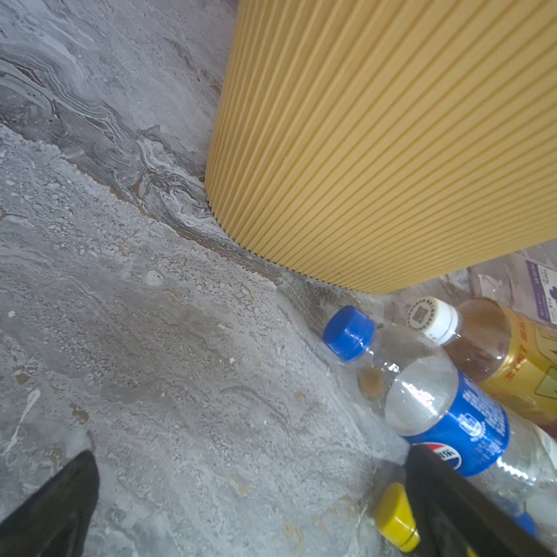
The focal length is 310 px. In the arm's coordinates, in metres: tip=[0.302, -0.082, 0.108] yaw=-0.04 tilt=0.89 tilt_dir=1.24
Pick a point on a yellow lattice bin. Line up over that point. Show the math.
Yellow lattice bin: pixel (429, 134)
Spot straight below the gripper: (191, 445)
Error right in the picture ≈ 0.053 m
Error up in the picture ≈ 0.100 m
Picture right, in the arm's axes = (cos(yaw), sin(yaw)) = (cos(-0.04), sin(-0.04)) = (0.999, -0.040)
Picture up, in the arm's axes = (-sin(yaw), cos(yaw)) = (0.040, 0.999)
Move = error right · picture right + error up · picture up = 0.053 · (0.999, -0.040) + 0.100 · (0.040, 0.999) = (0.057, 0.098) m
Goal = tip + move = (0.302, -0.082) + (0.057, 0.098) = (0.359, 0.016) m
Length of the move = √(0.057² + 0.098²) = 0.113 m
Already lined up (within 0.02 m)? 0.113 ≥ 0.02, so no
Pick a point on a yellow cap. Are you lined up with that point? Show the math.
Yellow cap: pixel (395, 523)
Spot straight below the gripper: (191, 445)
Error right in the picture ≈ 0.118 m
Error up in the picture ≈ -0.040 m
Picture right, in the arm's axes = (cos(yaw), sin(yaw)) = (cos(-0.04), sin(-0.04)) = (0.999, -0.040)
Picture up, in the arm's axes = (-sin(yaw), cos(yaw)) = (0.040, 0.999)
Move = error right · picture right + error up · picture up = 0.118 · (0.999, -0.040) + (-0.040) · (0.040, 0.999) = (0.116, -0.045) m
Goal = tip + move = (0.302, -0.082) + (0.116, -0.045) = (0.418, -0.127) m
Length of the move = √(0.116² + (-0.045)²) = 0.124 m
Lined up (within 0.02 m)? 0.124 ≥ 0.02, so no
